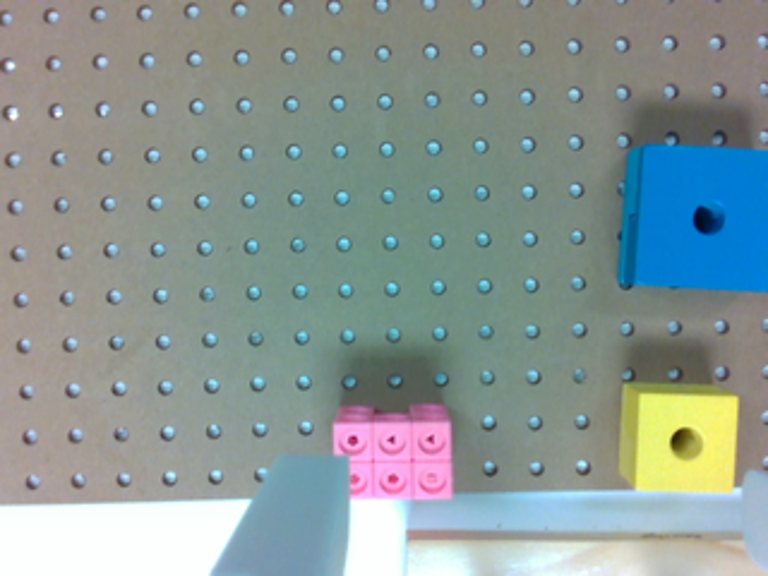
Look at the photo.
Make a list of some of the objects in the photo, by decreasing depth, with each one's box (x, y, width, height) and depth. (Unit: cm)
1. yellow block: [619, 384, 120, 108], 38.6 cm
2. blue block: [619, 146, 149, 147], 38.0 cm
3. pink toy block: [372, 461, 41, 38], 36.4 cm
4. pink toy block: [334, 406, 40, 55], 36.3 cm
5. pink toy block: [413, 461, 41, 38], 36.3 cm
6. pink toy block: [410, 403, 41, 58], 36.2 cm
7. pink toy block: [350, 461, 24, 38], 36.2 cm
8. pink toy block: [372, 413, 38, 50], 36.2 cm

